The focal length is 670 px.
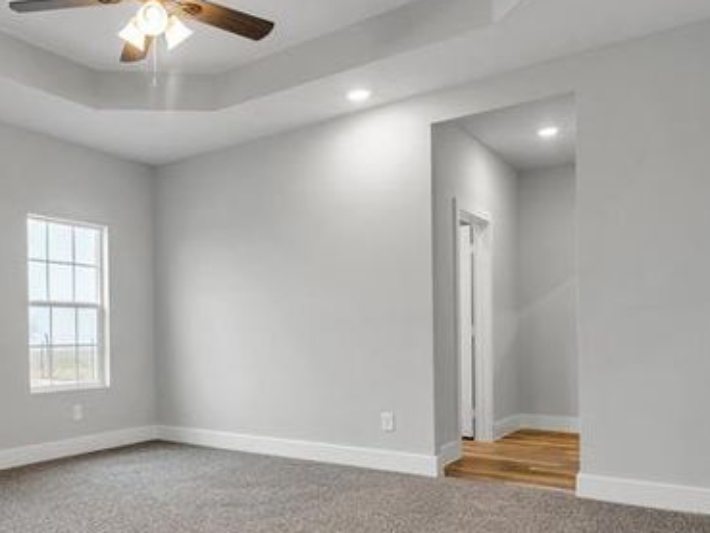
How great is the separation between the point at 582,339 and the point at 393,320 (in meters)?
1.22

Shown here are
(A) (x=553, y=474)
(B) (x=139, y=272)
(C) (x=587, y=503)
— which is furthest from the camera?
(B) (x=139, y=272)

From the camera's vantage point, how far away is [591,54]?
4628 mm

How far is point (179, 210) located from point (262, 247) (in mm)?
1003

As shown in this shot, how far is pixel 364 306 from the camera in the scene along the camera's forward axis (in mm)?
5195

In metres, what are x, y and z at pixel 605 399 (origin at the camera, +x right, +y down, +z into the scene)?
(1.37, 0.81, 4.38)

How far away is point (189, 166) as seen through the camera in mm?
6065

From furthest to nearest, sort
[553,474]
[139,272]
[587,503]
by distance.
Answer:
1. [139,272]
2. [553,474]
3. [587,503]

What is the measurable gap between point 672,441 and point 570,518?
78 centimetres

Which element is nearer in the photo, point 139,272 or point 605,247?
point 605,247

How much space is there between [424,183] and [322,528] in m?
2.60

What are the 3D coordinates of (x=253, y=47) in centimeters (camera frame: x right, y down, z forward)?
(-74, -143, 461)

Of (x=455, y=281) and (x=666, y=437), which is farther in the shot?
(x=455, y=281)

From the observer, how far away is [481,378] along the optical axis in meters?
6.62

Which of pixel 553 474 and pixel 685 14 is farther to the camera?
pixel 553 474

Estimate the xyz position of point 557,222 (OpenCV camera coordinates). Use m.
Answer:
(1.84, -0.38, 7.54)

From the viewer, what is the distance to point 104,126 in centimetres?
503

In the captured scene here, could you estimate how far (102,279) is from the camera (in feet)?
18.5

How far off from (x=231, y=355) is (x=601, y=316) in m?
2.79

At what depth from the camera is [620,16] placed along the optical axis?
165 inches

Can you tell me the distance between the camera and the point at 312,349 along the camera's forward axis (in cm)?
535

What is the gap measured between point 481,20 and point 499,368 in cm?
370

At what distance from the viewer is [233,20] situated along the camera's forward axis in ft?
10.7
